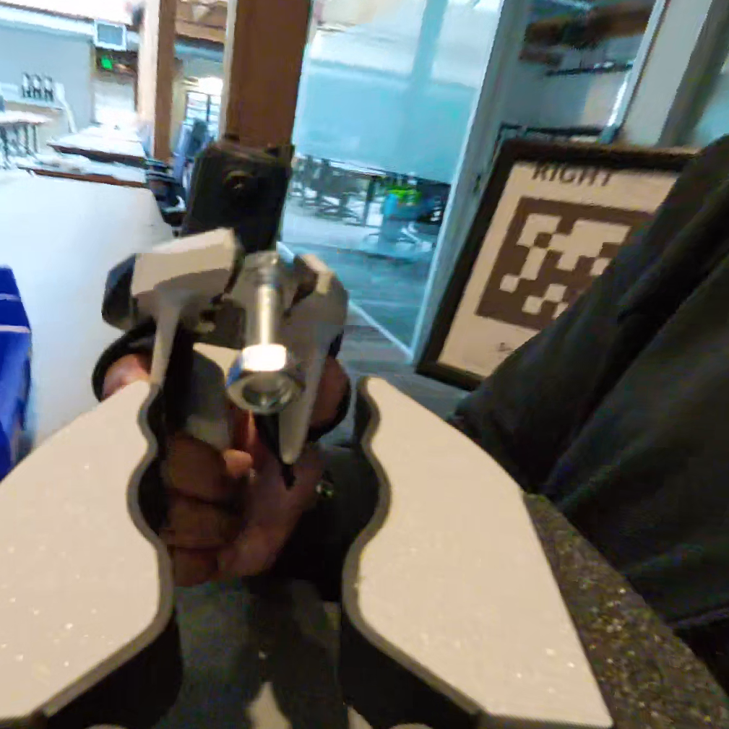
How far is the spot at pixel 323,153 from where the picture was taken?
It's 496.3 centimetres away.
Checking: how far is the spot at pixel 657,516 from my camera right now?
The depth is 27.4 centimetres.
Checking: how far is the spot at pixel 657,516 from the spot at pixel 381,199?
approx 469.2 centimetres
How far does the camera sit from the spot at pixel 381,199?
Roughly 478.6 centimetres.
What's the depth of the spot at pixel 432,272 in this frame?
It's about 339.2 centimetres away.
